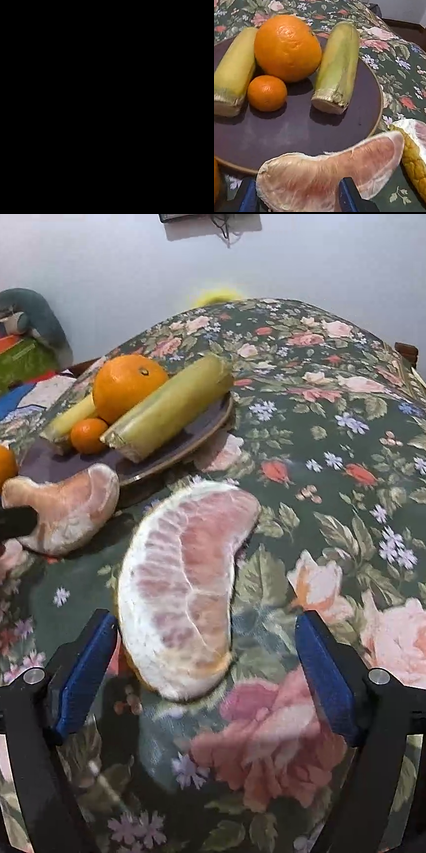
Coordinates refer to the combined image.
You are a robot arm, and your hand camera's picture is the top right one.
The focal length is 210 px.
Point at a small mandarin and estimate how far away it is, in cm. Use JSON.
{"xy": [267, 93], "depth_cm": 16.7}
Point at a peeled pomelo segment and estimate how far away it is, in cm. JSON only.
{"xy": [326, 176], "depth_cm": 12.2}
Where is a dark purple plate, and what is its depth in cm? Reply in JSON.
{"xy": [285, 135], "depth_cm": 17.1}
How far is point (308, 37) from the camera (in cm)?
17.1
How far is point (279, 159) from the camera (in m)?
0.119
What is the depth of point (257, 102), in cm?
16.8
